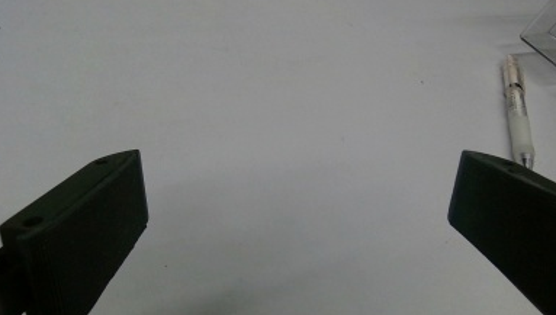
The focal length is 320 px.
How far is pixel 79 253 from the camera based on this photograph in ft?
0.206

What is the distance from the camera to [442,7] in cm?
34.0

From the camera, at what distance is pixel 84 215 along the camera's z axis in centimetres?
6.4

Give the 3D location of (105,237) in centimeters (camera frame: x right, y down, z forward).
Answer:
(-3.9, 1.8, 7.1)

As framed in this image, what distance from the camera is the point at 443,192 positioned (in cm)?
18.6

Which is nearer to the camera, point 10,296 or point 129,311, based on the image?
point 10,296

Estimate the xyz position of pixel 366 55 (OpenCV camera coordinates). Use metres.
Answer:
(0.072, -0.082, 0.256)

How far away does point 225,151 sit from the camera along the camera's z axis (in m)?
0.173

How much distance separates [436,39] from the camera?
0.295 m

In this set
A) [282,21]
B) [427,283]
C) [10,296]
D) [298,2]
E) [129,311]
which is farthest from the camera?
[298,2]

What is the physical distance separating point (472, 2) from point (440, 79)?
184mm

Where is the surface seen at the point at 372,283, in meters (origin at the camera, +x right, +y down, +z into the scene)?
(0.044, 0.059, 0.146)

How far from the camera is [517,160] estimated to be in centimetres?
21.0

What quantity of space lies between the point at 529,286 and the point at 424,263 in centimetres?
8.9

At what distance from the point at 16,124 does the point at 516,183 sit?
8.16 inches

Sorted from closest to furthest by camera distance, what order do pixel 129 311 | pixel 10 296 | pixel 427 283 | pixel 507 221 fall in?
pixel 10 296 → pixel 507 221 → pixel 129 311 → pixel 427 283

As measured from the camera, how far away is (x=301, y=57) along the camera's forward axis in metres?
0.237

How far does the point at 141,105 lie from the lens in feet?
0.591

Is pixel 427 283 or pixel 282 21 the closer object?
pixel 427 283

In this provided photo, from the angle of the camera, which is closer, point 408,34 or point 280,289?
point 280,289

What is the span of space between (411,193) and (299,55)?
0.420 feet

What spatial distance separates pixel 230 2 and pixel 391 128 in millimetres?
168

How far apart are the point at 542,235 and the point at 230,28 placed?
0.228 m
